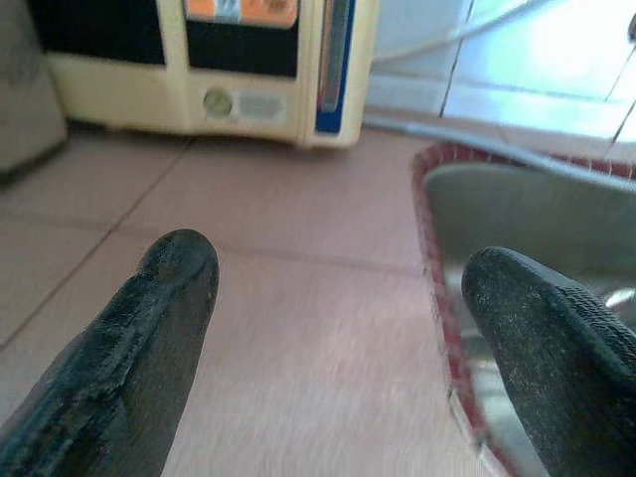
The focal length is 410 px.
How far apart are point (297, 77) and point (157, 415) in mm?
247

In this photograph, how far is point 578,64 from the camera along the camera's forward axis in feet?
1.328

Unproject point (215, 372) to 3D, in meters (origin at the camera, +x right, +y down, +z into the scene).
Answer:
(-0.045, 0.057, 0.166)

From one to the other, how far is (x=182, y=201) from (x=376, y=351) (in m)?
0.161

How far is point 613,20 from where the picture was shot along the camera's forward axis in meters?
0.381

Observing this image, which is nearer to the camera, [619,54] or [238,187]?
[238,187]

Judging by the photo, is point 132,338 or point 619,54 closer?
point 132,338

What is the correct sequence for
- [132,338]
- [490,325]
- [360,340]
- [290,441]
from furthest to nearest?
[360,340] > [290,441] > [490,325] > [132,338]

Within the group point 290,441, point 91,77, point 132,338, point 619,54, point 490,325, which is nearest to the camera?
point 132,338

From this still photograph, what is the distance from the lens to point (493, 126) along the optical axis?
0.436m

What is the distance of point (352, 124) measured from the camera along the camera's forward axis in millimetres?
297

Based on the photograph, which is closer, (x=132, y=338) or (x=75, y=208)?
(x=132, y=338)

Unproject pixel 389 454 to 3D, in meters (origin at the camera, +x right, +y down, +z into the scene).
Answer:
(0.025, 0.081, 0.147)

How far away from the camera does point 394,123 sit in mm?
390

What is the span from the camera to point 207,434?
0.476ft

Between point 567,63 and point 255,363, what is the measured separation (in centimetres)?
43.4

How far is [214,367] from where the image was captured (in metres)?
0.168

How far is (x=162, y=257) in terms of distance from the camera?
0.274 ft

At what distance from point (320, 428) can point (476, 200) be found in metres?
0.309

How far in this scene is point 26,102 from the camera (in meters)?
0.249

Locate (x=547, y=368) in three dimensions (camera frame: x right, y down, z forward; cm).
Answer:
(4.0, 2.3, 6.9)

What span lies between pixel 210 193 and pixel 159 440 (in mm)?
222
